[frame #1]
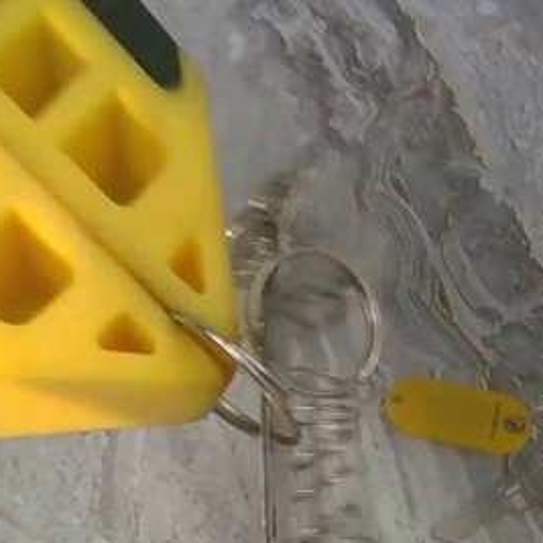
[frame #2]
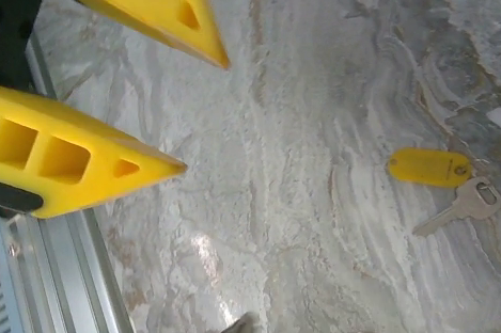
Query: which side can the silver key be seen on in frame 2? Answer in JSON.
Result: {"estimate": "right"}
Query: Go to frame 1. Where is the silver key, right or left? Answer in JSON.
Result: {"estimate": "right"}
